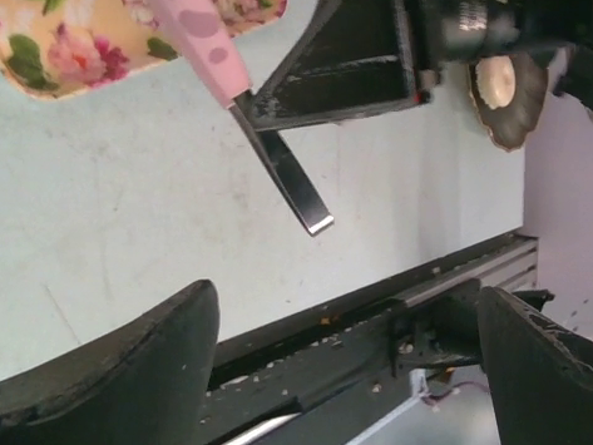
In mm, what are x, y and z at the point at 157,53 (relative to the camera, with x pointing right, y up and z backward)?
(-85, 105, -348)

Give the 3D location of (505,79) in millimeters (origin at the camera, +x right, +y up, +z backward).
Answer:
(252, 172, -626)

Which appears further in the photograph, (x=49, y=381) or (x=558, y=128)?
(x=558, y=128)

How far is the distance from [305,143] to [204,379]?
33.5 centimetres

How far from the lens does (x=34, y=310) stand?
12.63 inches

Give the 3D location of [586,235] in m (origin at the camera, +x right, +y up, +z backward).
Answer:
(0.449, -0.019, -0.791)

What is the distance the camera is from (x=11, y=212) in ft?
1.012

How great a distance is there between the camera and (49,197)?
32.1 centimetres

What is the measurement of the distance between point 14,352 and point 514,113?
1.972 ft

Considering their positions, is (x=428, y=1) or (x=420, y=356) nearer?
(x=428, y=1)

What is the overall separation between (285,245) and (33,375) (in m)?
0.367

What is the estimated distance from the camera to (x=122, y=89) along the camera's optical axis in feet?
1.131

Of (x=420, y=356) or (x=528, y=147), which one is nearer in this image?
(x=420, y=356)

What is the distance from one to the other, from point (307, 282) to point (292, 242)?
42mm

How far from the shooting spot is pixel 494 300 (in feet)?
0.425

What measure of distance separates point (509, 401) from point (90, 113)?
29.4cm

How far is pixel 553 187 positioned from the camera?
2.681ft

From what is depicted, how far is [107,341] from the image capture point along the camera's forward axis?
4.10 inches

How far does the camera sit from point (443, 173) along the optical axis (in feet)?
2.054

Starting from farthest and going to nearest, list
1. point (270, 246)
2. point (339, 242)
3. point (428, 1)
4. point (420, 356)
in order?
point (420, 356)
point (339, 242)
point (270, 246)
point (428, 1)

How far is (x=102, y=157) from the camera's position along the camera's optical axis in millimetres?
341

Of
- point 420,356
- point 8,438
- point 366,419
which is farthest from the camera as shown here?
point 420,356

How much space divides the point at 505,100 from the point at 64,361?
2.111ft
